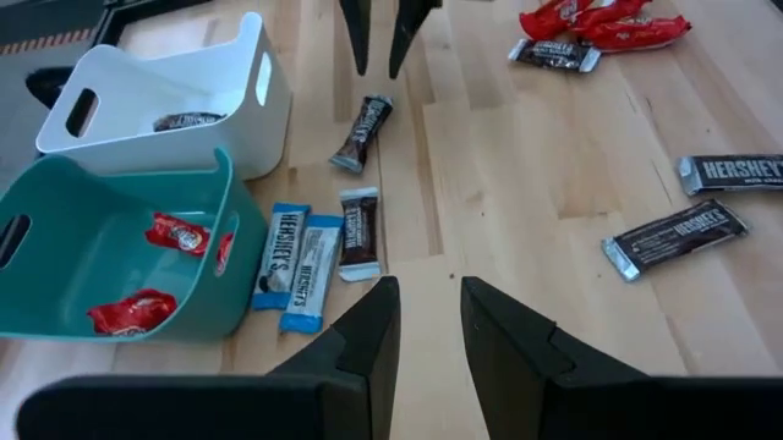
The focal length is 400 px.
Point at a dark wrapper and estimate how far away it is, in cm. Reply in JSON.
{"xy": [702, 225], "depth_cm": 25.7}
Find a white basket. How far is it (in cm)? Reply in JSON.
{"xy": [222, 80], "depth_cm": 42.1}
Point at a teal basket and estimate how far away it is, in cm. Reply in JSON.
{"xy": [80, 262], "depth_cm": 35.4}
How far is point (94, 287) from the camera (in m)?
0.345
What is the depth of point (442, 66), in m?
0.392
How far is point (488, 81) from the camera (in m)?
0.370
